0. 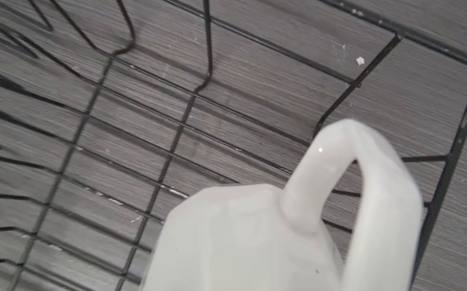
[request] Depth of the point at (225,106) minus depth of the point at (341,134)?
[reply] 6.7 inches
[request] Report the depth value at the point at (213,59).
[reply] 11.3 inches
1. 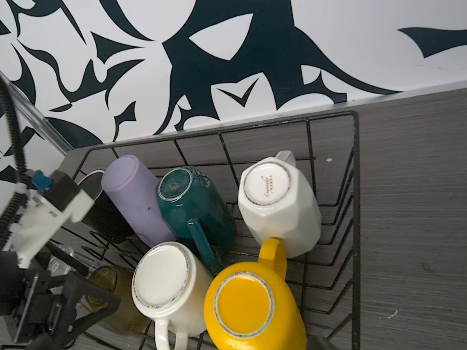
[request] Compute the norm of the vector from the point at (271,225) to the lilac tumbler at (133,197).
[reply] 7.1 inches
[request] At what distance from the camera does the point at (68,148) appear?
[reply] 31.9 inches
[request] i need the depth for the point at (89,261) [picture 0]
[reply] 10.3 inches
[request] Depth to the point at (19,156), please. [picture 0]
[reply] 10.9 inches
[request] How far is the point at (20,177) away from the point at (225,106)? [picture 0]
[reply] 7.5 inches
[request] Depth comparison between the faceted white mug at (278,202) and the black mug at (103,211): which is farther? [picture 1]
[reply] the black mug
